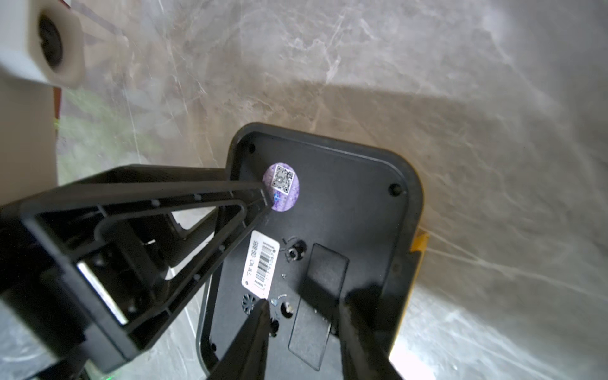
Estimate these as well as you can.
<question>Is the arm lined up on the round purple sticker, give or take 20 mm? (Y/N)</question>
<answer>N.</answer>
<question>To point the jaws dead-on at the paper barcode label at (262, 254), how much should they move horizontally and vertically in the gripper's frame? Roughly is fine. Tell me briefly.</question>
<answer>Approximately 22 mm to the left and 7 mm up.</answer>
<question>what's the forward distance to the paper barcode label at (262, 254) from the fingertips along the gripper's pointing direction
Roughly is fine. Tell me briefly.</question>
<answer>Estimated 26 mm.</answer>
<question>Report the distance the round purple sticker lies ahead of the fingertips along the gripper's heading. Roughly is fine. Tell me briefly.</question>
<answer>36 mm in the pointing direction.</answer>
